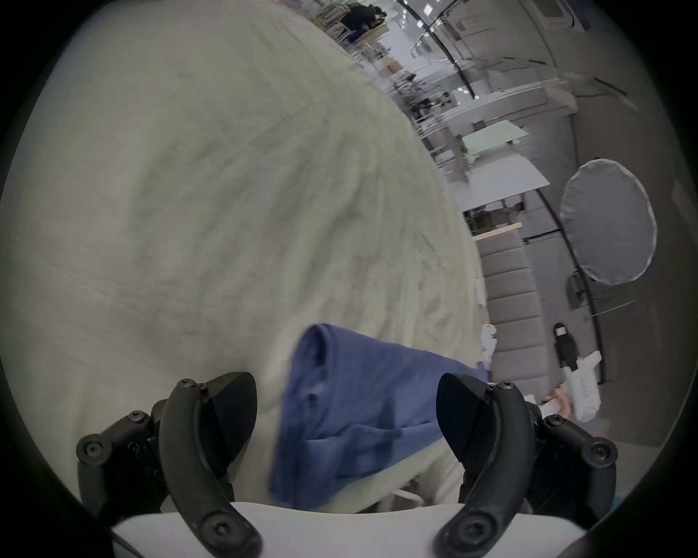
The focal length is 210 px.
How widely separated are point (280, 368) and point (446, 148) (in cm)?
538.7

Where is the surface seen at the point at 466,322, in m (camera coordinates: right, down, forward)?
(0.327, 0.117, 0.509)

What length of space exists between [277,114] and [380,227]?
0.545 feet

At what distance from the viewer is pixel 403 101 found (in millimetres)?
4401

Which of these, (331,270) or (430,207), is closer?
(331,270)

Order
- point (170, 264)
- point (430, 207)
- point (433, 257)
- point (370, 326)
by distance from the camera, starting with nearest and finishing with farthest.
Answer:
point (170, 264)
point (370, 326)
point (433, 257)
point (430, 207)

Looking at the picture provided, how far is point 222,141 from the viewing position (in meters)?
0.10

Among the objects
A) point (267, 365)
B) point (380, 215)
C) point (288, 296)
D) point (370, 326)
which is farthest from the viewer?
point (380, 215)

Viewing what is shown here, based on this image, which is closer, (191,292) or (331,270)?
(191,292)

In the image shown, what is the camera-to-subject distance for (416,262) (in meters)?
0.29

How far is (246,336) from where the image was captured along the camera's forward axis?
0.323 feet

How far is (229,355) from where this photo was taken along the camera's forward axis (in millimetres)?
89

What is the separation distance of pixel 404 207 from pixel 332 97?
0.732 ft

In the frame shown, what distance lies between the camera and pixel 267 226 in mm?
122

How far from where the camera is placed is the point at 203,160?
93mm

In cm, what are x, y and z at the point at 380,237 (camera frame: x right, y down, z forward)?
(3.6, -4.8, 22.9)

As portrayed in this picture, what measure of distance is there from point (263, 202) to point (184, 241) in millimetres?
58

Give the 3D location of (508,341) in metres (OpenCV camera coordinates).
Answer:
(0.859, 0.335, 0.876)

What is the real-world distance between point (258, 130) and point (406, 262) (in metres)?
0.23

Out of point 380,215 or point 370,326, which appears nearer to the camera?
point 370,326

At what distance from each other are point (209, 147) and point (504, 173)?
3788 millimetres

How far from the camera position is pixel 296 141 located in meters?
0.16

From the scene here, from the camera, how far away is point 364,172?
241 mm
